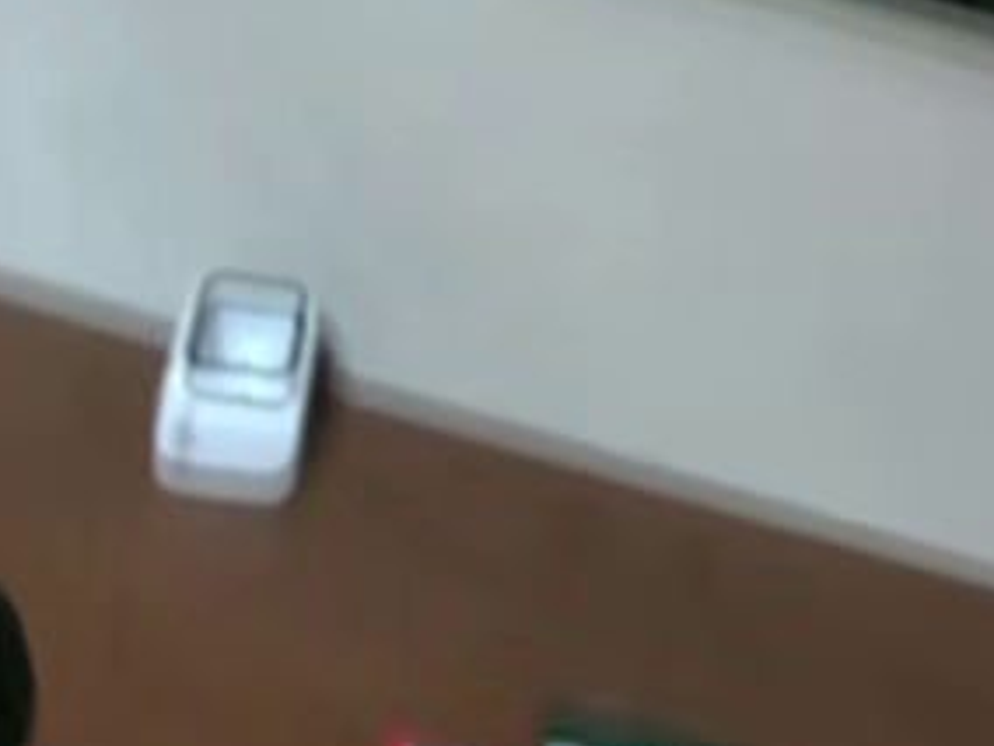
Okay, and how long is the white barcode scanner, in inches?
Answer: 6.0
